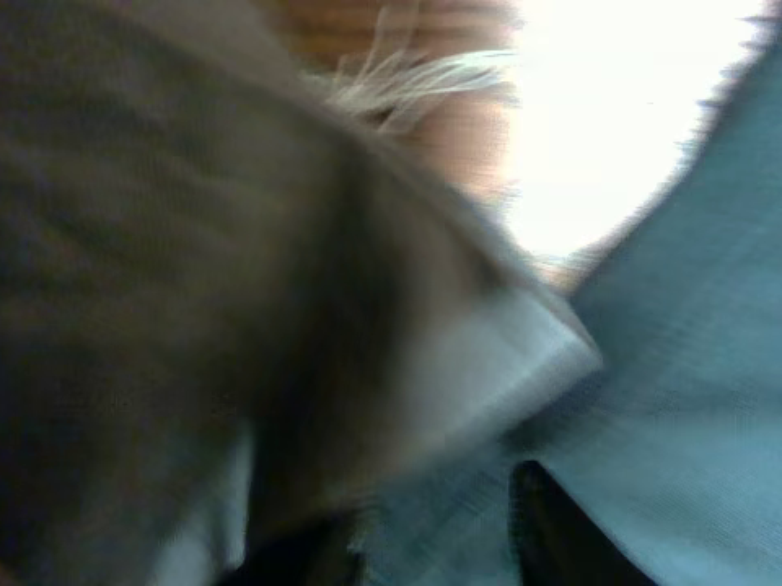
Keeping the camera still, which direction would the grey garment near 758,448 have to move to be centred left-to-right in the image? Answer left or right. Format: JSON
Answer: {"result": "left"}
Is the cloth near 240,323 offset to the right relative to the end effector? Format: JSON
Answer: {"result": false}
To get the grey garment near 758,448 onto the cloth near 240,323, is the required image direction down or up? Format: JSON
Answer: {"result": "up"}
